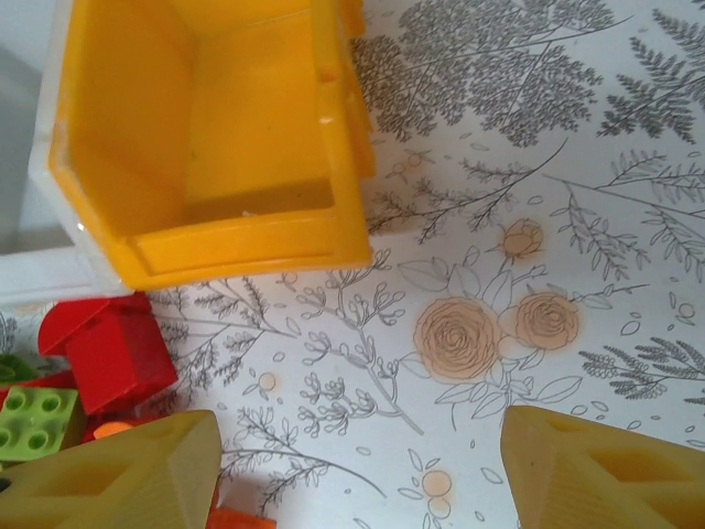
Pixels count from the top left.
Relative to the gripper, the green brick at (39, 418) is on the left.
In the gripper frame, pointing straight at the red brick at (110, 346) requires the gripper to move down.
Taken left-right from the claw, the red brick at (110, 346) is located 12 cm left.
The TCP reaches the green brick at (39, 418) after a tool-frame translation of 15 cm left, 8 cm down and 8 cm forward.
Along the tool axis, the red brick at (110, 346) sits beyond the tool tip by 10 cm.
